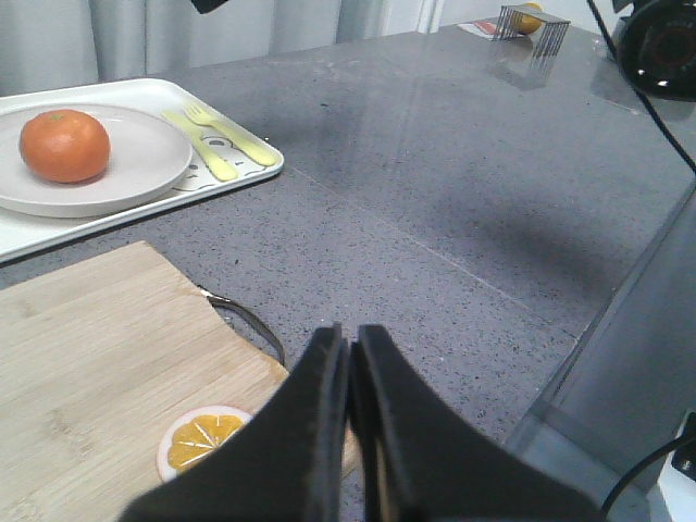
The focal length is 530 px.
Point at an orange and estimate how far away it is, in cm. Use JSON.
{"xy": [64, 145], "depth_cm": 45.4}
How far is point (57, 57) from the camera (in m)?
0.65
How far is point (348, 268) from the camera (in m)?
0.46
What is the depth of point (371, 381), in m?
0.10
